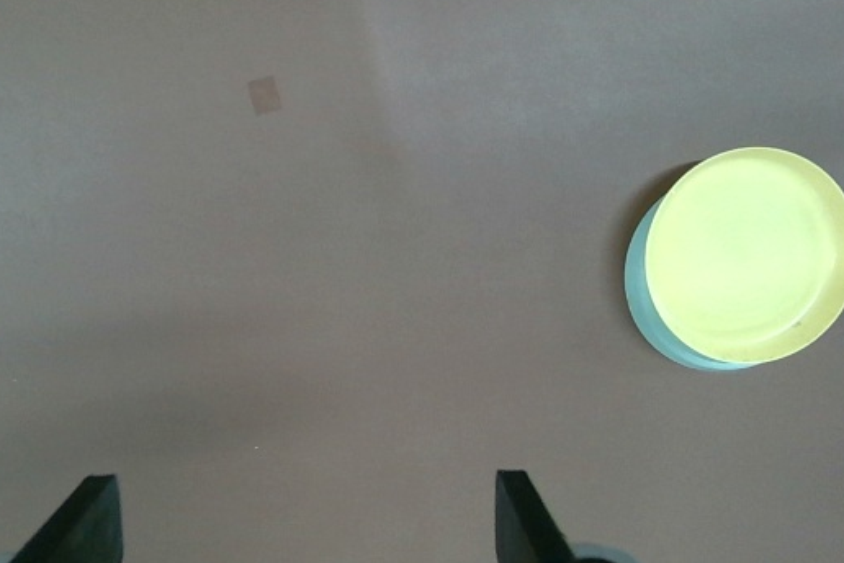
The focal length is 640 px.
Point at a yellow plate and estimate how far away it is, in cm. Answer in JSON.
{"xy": [754, 244], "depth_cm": 55.4}
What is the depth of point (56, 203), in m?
0.56
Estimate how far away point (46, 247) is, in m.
0.57
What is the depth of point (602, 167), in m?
0.56
